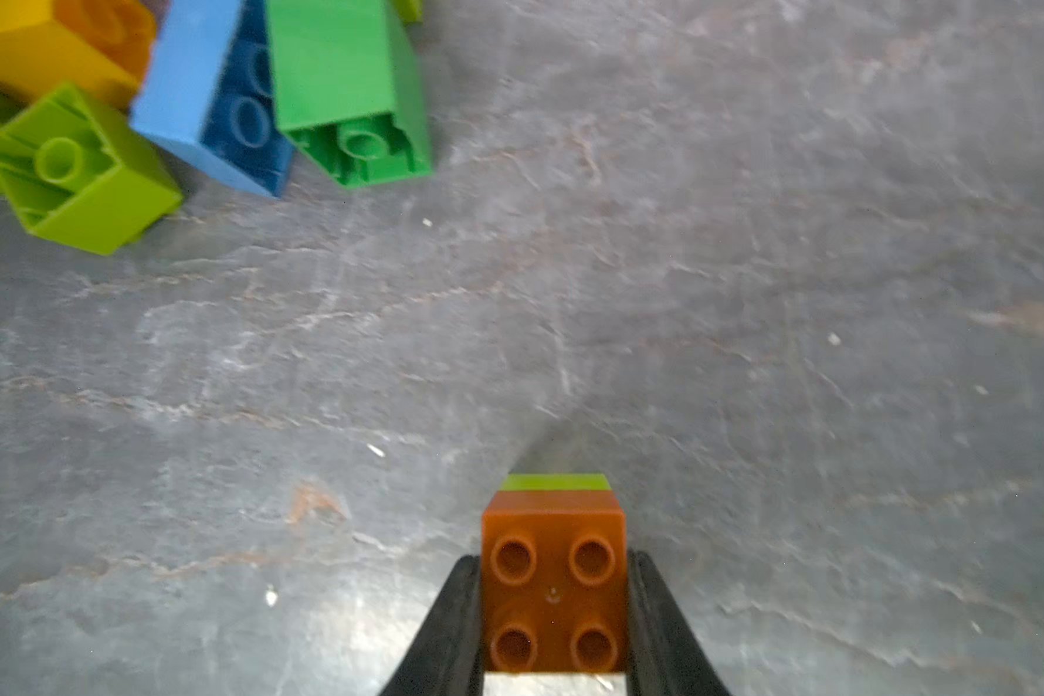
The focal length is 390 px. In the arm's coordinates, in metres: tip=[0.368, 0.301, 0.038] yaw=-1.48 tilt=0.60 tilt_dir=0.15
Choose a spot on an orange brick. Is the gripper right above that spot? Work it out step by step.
Orange brick: pixel (553, 600)
Going straight down, the gripper lands at: (554, 575)
Offset right in the image ≈ 0.000 m
Offset up in the image ≈ 0.001 m
Image right, in the arm's axes = (cos(yaw), sin(yaw)) = (cos(-1.48), sin(-1.48)) = (0.091, -0.996)
Image up, in the arm's axes = (-sin(yaw), cos(yaw)) = (0.996, 0.091)
Move = offset right × image right + offset up × image up = 0.000 × (0.091, -0.996) + 0.001 × (0.996, 0.091) = (0.001, 0.000) m
Goal = tip + move = (0.368, 0.301) + (0.001, 0.000) = (0.369, 0.301) m
Distance to move = √(0.001² + 0.000²) = 0.001 m
Lined up (within 0.02 m)? 0.001 < 0.02, so yes
